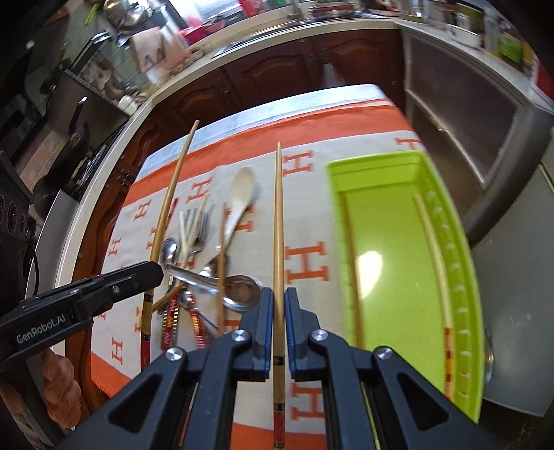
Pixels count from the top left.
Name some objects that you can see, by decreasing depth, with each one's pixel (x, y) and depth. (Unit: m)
- white plastic spoon: [242, 187], 0.288 m
- metal fork: [198, 244], 0.287 m
- metal spoon: [211, 270], 0.261 m
- metal spoon: [185, 300], 0.245 m
- metal spoon: [242, 292], 0.232 m
- green plastic tray: [409, 284], 0.175 m

